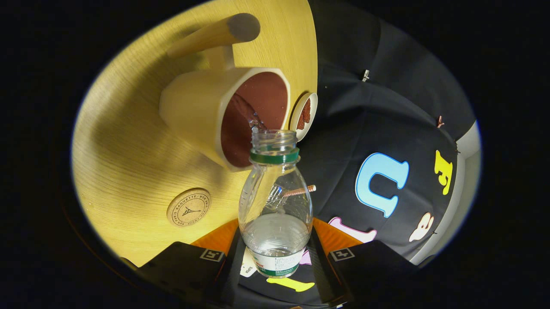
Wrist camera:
- How far is the spot at pixel x=286, y=231 from me, looking through this camera (centimetres)?
- about 8.7 centimeters
- Which is closer: the spot at pixel x=172, y=200, the spot at pixel x=281, y=216?
- the spot at pixel x=281, y=216
- Tell me the distance between the camera and the spot at pixel x=331, y=89. In centimetres, please.
- about 77.3 centimeters
- Which one's nearer, the spot at pixel x=194, y=231 or the spot at pixel x=361, y=91?
- the spot at pixel x=194, y=231
- Distance of the spot at pixel x=330, y=160 relative to the spot at pixel x=194, y=231 (centimetres)?
- about 61.0 centimeters
- What's the z-distance of the spot at pixel x=330, y=160 from the camera (centimetres)?
- about 62.8 centimeters
